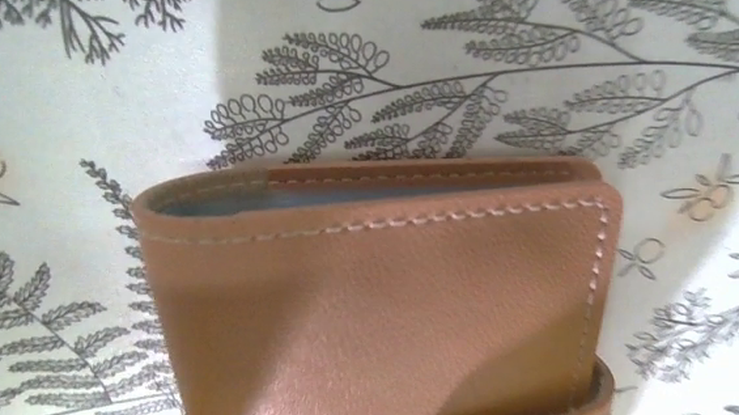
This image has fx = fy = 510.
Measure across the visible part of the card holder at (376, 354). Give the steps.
True size: about 7.9 cm
Opposite edges: (178, 381), (609, 370)
Size in pixels = sqrt((609 - 178)^2 + (381 - 370)^2) = 431 px
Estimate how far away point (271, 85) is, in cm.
8.0
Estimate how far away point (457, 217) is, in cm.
7.3
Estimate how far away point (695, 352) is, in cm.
11.9
